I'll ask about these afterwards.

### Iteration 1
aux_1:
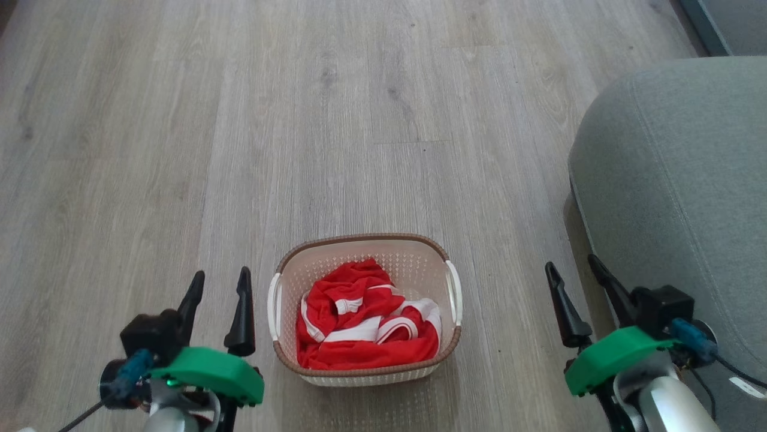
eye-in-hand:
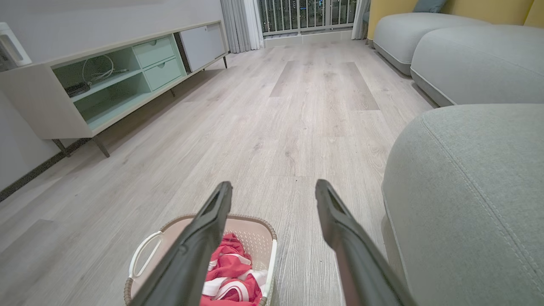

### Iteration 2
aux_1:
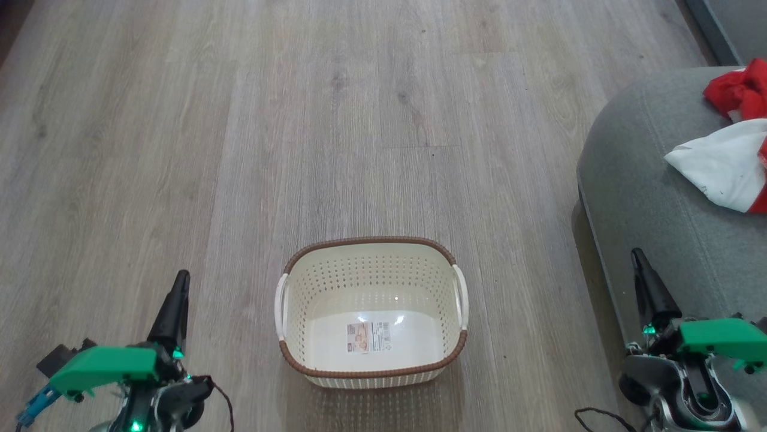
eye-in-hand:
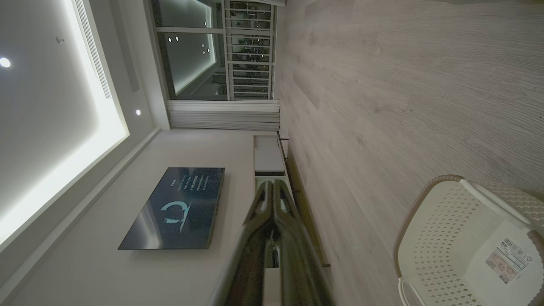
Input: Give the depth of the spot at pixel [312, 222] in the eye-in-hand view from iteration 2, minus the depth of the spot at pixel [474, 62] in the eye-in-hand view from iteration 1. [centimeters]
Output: 111
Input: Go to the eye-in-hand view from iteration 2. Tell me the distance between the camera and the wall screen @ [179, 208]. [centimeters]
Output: 215
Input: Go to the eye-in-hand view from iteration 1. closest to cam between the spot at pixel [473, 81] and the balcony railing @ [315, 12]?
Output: spot at pixel [473, 81]
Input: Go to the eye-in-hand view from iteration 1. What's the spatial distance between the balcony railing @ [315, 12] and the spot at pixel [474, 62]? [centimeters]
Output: 372
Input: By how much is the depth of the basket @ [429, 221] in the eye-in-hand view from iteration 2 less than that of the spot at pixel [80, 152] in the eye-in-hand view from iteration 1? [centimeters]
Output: 88
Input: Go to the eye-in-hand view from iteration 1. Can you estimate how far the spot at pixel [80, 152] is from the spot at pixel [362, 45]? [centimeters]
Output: 338
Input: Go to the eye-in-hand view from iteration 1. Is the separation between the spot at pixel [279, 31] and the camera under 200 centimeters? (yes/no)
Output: No.
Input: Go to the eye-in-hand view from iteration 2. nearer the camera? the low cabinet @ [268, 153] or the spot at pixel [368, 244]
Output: spot at pixel [368, 244]
